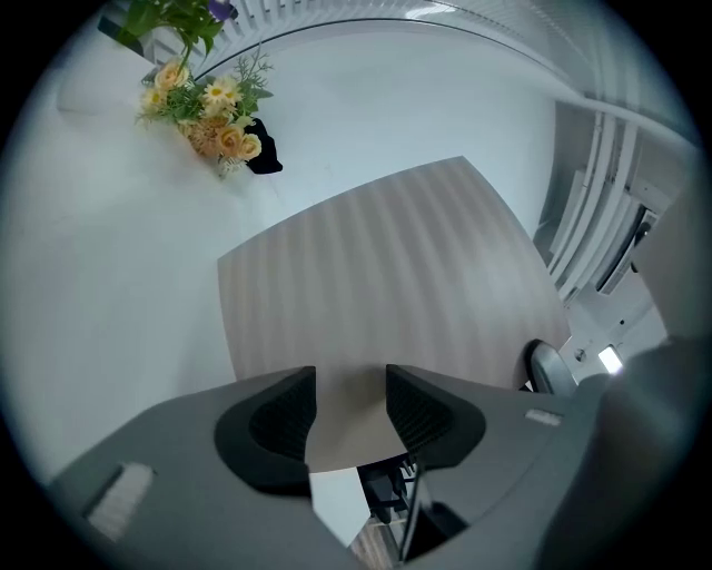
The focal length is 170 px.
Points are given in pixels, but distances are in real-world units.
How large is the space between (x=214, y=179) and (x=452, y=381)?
1.191 ft

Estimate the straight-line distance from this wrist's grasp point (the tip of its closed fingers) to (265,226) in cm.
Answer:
37.0

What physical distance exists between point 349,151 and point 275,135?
25.2cm

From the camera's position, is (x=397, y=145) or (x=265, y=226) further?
(x=397, y=145)

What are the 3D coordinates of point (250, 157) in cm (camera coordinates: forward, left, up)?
(19.8, 16.5, 19.3)

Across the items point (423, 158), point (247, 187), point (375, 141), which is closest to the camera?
point (247, 187)

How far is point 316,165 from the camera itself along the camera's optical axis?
1.630 ft

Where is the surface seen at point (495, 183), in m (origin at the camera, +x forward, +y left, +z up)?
(0.700, -0.776, 0.557)

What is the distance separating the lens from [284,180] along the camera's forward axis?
1.635ft

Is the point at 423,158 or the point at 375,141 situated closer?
the point at 375,141

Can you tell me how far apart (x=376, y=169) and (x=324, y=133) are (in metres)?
0.226

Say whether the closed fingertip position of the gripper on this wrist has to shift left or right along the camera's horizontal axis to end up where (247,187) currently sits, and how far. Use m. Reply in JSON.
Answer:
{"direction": "left", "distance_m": 0.255}

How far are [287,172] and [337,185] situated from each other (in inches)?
7.15

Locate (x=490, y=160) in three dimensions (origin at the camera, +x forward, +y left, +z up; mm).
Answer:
(606, -675, 619)

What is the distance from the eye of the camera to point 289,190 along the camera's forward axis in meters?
0.525

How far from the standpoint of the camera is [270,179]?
0.482 metres

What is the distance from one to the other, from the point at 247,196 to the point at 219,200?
0.390 ft

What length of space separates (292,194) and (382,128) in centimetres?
39.5

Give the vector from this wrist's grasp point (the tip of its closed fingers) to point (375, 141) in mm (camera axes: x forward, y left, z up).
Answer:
(376, -56, 547)

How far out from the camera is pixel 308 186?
21.06 inches

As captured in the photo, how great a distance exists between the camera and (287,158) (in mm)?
455

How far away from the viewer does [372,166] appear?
1.781ft

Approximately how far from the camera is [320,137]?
439 millimetres

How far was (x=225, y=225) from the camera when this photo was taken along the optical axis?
20.2cm

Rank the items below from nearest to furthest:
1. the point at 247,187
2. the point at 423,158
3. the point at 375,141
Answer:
the point at 247,187 → the point at 375,141 → the point at 423,158

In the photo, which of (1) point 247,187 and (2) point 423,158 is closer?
(1) point 247,187
